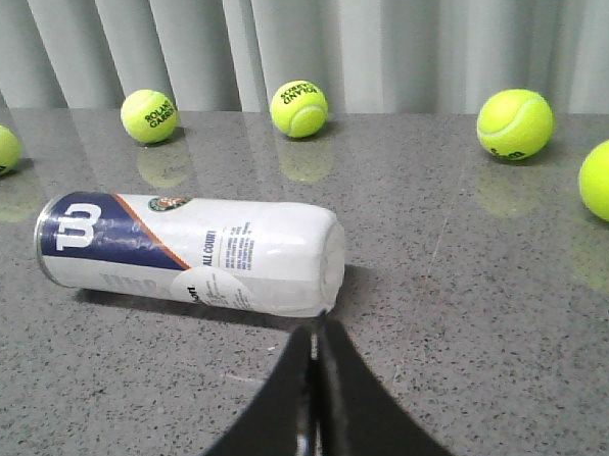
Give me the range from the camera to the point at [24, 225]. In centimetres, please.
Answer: 50.0 centimetres.
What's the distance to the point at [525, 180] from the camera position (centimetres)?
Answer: 46.1 centimetres.
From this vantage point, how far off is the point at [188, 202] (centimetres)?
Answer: 34.8 centimetres.
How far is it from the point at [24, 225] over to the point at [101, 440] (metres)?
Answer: 0.302 metres.
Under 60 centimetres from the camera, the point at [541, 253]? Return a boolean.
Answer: True
